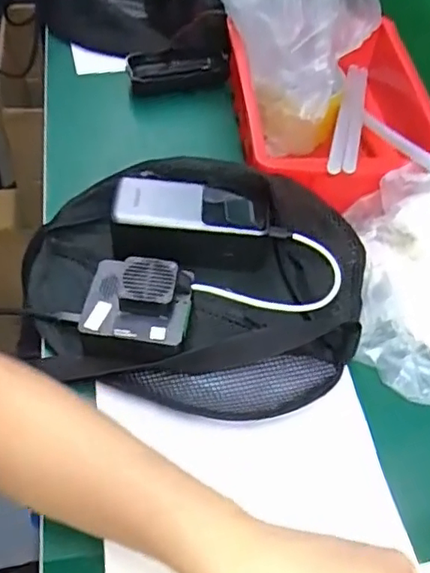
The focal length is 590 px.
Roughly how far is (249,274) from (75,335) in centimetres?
15.7

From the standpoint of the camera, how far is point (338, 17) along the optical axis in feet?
1.750

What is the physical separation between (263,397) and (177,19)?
48.5 centimetres

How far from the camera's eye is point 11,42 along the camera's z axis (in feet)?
3.496

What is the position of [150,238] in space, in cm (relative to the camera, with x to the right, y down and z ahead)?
(-5.3, -3.9, 49.3)

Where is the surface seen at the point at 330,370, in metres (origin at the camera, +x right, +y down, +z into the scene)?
(0.087, 0.064, 0.445)

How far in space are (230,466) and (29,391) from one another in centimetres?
17.7

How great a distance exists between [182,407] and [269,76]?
32.7cm

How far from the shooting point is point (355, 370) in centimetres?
46.5

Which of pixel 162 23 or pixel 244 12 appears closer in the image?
pixel 244 12

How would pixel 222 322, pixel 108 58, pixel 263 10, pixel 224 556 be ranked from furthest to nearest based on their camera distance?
pixel 108 58
pixel 263 10
pixel 222 322
pixel 224 556

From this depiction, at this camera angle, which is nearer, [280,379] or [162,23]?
[280,379]

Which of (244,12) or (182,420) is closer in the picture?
(182,420)

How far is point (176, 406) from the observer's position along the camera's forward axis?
0.429 meters

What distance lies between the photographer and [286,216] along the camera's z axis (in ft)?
1.700

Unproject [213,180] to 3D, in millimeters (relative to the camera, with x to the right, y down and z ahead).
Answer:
(-1, -89, 513)

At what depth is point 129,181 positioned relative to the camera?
1.692ft

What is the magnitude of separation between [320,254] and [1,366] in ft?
0.893

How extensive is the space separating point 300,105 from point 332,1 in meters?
0.089

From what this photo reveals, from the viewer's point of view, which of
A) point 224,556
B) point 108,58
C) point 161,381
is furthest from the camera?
point 108,58

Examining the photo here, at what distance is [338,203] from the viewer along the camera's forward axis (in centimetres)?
52.9

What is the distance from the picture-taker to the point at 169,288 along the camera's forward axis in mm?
442

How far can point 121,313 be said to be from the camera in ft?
1.446
